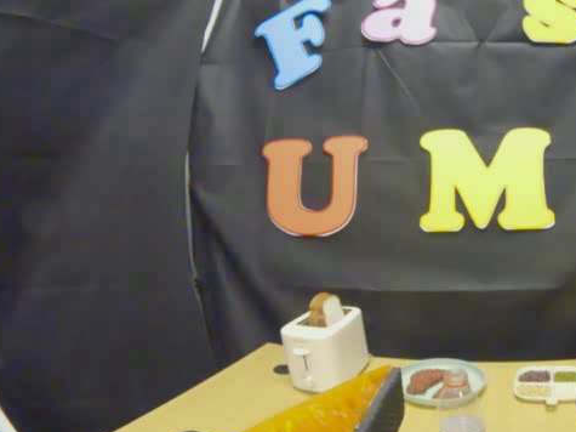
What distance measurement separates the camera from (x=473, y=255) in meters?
0.90

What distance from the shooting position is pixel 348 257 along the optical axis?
3.503ft

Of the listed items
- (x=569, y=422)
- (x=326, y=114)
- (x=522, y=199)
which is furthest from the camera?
(x=326, y=114)

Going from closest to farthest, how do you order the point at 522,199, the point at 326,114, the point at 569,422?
the point at 569,422 → the point at 522,199 → the point at 326,114

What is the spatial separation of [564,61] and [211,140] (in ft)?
3.62

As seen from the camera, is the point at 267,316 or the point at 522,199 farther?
the point at 267,316

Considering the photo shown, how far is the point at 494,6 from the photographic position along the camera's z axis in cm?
87.4

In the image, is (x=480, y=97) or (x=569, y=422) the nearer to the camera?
(x=569, y=422)

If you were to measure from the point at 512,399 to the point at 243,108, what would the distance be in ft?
3.92

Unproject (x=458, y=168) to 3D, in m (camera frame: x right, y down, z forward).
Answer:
(0.436, -0.144, 0.929)

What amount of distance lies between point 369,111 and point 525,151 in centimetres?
45.3

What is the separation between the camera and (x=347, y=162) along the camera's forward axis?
1.08 m

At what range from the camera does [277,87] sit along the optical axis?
1.20m

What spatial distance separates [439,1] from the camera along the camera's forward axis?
3.154 ft

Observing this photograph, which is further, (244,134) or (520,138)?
(244,134)

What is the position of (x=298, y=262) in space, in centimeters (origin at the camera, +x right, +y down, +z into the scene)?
(2.8, 15.1, 113.9)

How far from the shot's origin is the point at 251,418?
70.8 centimetres

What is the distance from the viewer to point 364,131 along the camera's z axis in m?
1.06

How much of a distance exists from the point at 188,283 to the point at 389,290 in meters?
0.67

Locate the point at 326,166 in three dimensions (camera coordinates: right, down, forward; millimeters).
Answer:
(108, -157, 1107)

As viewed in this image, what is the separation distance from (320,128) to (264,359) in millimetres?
768

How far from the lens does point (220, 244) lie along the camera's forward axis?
1.25 metres

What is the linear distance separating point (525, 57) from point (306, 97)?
65.6 cm
